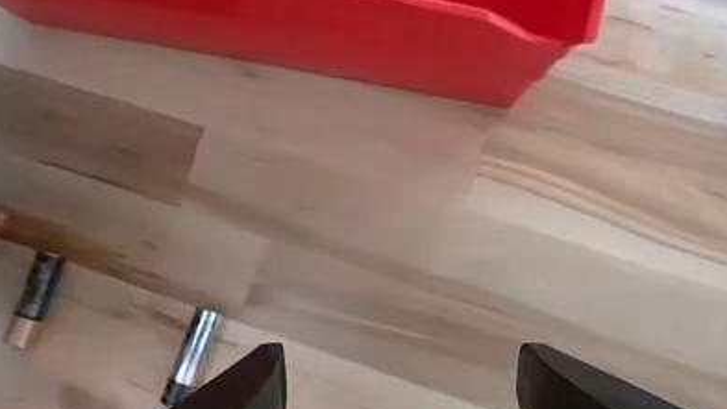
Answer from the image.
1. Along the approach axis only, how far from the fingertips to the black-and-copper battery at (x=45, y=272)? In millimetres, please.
181
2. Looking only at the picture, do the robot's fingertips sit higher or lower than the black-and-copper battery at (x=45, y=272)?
lower
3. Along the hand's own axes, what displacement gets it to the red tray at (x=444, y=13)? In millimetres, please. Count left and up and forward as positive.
[-19, 64, 121]
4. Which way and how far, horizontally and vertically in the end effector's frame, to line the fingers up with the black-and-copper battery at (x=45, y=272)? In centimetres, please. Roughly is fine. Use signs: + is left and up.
[17, -5]
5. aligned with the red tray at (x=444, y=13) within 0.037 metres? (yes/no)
no
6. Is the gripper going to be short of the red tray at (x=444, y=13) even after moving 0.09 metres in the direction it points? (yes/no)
yes
